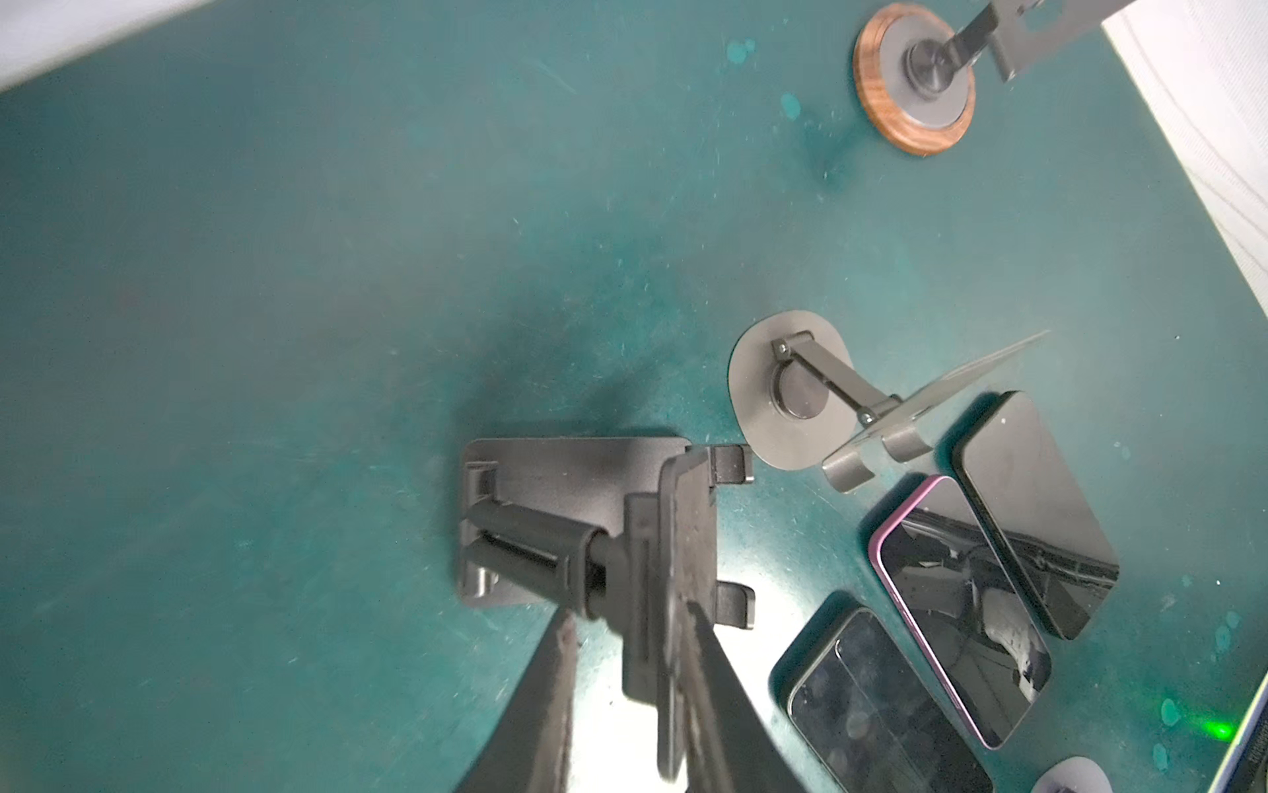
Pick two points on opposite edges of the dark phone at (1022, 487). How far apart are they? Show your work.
Real size ≈ 14.9 cm
Edge pixels: (984, 417), (1092, 614)
Size in the image = √((1092 − 984)² + (614 − 417)²) = 225 px
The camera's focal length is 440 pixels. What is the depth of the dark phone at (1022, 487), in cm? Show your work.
Depth = focal length × real size / size in the image = 440 × 14.9 / 225 = 29.1 cm
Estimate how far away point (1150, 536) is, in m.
0.323
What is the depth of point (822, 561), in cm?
25.2
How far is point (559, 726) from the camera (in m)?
0.070
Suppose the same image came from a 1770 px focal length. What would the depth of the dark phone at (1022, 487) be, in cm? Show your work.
Depth = focal length × real size / size in the image = 1770 × 14.9 / 225 = 117.2 cm
